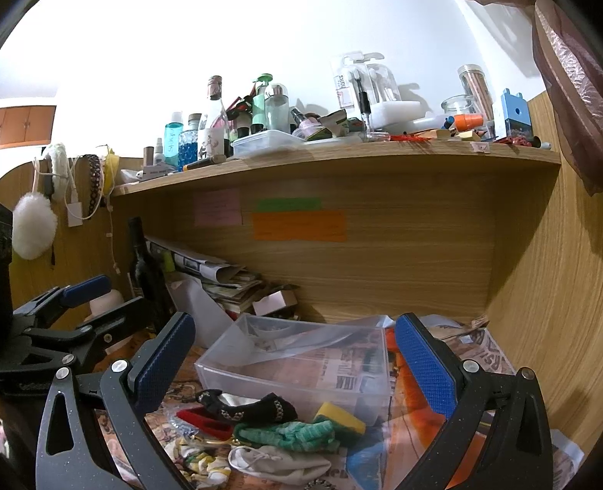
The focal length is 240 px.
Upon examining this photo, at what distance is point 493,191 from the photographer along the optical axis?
1.118ft

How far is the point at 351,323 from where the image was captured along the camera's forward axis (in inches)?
18.85

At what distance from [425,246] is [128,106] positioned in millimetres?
1082

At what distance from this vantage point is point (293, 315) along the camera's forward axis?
0.489 metres

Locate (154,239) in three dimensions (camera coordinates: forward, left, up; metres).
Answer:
(0.482, 0.344, 0.015)

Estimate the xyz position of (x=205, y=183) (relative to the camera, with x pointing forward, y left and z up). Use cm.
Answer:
(37.4, 16.3, 10.6)

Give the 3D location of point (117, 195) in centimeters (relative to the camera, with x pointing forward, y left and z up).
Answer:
(37.4, 37.8, 10.5)

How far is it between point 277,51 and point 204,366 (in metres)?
0.677

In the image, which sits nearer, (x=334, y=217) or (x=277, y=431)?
(x=277, y=431)

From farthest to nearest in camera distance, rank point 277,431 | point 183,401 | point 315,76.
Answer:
point 315,76
point 183,401
point 277,431

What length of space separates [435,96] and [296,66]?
317mm

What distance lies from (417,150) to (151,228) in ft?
1.943

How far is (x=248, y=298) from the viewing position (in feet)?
1.569

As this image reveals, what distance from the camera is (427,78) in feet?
1.150

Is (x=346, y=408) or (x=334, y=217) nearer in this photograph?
(x=346, y=408)

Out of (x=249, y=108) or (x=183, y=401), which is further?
(x=249, y=108)

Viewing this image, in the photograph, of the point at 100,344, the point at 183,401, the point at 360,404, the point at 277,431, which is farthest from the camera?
the point at 183,401

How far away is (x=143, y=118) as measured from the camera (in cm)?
60.9

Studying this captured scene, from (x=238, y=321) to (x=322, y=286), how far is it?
7.70 inches

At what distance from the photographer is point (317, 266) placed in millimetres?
499

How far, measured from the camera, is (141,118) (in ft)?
2.007

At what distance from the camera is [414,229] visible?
0.418m

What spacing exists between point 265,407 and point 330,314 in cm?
31.3
